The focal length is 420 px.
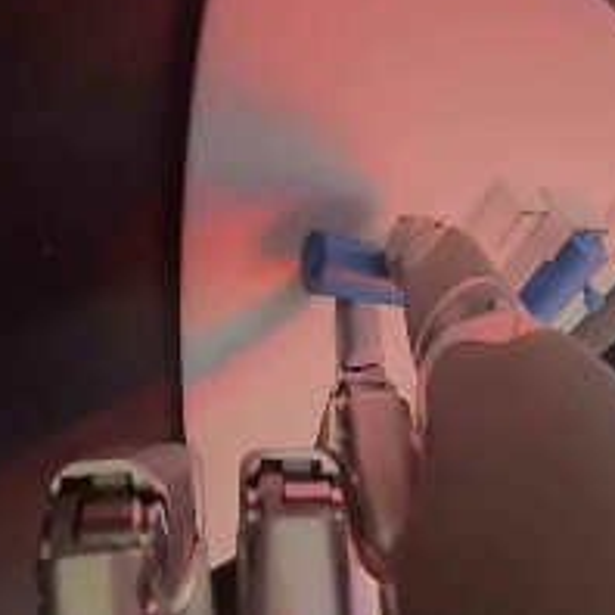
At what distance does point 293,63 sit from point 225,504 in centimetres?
22.5

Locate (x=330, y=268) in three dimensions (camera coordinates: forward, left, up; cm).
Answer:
(12.4, -0.7, 0.9)

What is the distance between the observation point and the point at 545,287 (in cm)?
17.4

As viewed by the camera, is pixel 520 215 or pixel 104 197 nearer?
pixel 104 197

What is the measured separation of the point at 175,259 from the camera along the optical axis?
0.386 feet

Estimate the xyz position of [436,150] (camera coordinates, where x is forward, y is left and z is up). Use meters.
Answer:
(0.124, -0.038, 0.040)

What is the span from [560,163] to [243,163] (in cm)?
12.9

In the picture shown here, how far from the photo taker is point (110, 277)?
0.11 m

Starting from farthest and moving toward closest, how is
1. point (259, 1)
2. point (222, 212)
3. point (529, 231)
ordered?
point (529, 231), point (222, 212), point (259, 1)

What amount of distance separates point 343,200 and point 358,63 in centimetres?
3.7

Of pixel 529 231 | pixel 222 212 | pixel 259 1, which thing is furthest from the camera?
pixel 529 231

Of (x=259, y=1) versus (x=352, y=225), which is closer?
(x=259, y=1)

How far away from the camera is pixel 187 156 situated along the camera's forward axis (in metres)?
0.10

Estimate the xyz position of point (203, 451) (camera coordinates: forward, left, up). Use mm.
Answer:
(193, 51, -52)

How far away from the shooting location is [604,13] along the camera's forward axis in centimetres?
10.0

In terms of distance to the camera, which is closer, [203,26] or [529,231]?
[203,26]

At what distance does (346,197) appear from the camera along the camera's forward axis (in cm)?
12.4

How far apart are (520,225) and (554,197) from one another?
2.9 centimetres

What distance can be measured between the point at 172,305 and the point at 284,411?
9.2cm

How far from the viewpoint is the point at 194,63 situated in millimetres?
84

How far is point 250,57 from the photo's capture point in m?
0.09

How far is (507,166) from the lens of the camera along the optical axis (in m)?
0.14

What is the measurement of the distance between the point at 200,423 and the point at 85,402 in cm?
5.2
